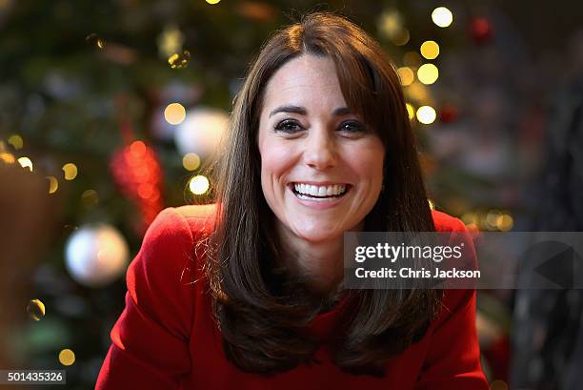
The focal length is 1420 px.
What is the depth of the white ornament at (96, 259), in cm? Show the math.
Endpoints: (64, 255), (129, 255)
True span ≈ 8.6 cm
Span in the image = 129 - 64 = 65 px
Distance = focal length × true span / span in the image = 1420 × 8.6 / 65 = 187.9 cm
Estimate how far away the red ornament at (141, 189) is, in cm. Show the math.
Endpoints: (123, 145), (160, 211)
True span ≈ 10.4 cm
Span in the image = √((160 - 123)² + (211 - 145)²) = 76 px
Distance = focal length × true span / span in the image = 1420 × 10.4 / 76 = 194.3 cm
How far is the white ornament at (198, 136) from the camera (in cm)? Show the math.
Endpoints: (174, 131), (227, 131)
True span ≈ 7.0 cm
Span in the image = 227 - 174 = 53 px
Distance = focal length × true span / span in the image = 1420 × 7.0 / 53 = 187.5 cm
